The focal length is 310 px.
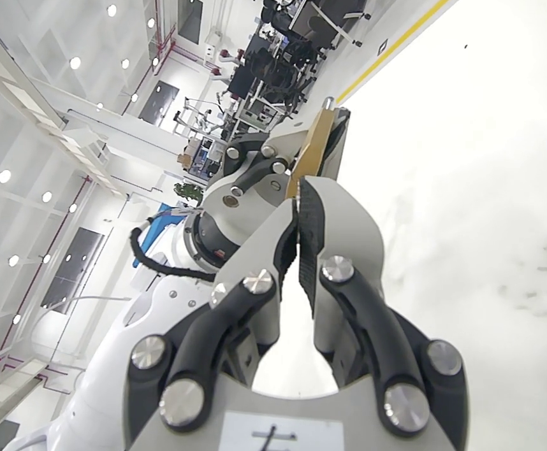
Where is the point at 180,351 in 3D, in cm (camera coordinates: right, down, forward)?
(-2.1, 2.9, 7.3)

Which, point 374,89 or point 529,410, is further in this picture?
point 374,89

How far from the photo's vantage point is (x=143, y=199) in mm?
6448

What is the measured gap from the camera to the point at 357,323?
0.077 metres

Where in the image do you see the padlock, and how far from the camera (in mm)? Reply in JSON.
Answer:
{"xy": [317, 144], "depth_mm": 155}

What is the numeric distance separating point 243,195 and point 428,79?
1.019ft

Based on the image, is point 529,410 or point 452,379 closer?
point 452,379

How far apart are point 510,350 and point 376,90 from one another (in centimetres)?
43.2

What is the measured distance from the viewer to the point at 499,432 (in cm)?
18.1

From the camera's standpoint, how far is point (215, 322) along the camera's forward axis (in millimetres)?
78

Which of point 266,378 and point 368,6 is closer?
point 266,378

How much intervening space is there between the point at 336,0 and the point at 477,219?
3.542 m

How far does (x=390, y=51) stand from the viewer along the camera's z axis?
223.3cm

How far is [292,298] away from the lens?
0.542m

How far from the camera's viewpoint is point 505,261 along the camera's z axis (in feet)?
0.680

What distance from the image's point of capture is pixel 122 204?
6.391 meters

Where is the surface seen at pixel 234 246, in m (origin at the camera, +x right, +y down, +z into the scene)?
(-0.030, 0.017, 0.258)

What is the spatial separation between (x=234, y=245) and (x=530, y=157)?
0.235 m
